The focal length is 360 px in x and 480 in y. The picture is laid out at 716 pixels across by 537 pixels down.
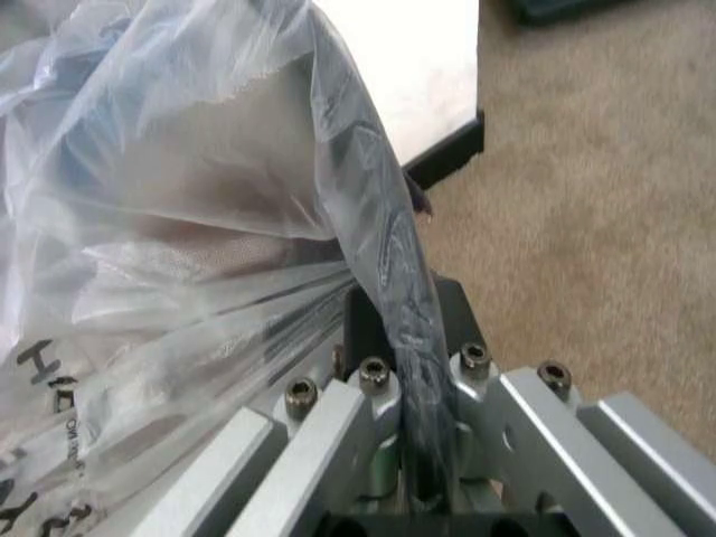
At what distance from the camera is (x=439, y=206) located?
55.1 centimetres

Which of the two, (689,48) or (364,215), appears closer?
(364,215)

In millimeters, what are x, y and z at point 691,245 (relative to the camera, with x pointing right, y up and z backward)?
(397, 24, -423)

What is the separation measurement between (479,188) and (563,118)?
17.3 centimetres

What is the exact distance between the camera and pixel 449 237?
51.9 centimetres

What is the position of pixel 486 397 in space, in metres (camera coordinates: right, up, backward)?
(0.030, -0.022, -0.084)

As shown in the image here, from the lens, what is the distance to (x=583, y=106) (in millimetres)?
578

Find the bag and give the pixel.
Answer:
[189,224]

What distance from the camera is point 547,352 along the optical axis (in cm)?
41.1

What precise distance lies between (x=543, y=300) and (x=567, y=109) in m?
0.290

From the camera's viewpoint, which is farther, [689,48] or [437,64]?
[689,48]

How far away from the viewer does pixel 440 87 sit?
495 millimetres

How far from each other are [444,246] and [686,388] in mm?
279

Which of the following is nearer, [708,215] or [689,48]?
[708,215]

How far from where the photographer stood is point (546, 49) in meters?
0.666

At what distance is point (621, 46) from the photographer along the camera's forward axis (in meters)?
0.621

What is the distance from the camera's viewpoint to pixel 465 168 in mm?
574
